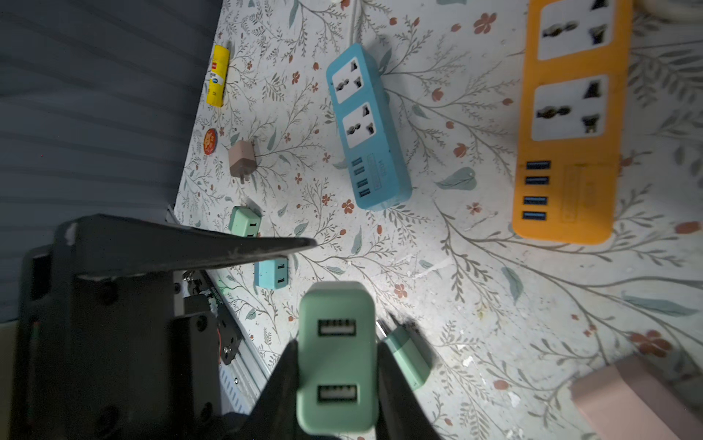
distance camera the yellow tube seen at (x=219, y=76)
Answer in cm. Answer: 45.5 centimeters
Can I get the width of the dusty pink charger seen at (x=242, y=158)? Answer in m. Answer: 0.044 meters
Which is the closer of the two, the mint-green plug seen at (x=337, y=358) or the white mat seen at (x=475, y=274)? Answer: the mint-green plug
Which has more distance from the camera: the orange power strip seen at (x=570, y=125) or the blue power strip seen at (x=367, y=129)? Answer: the blue power strip
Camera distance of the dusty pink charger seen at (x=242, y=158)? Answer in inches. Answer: 15.2 inches
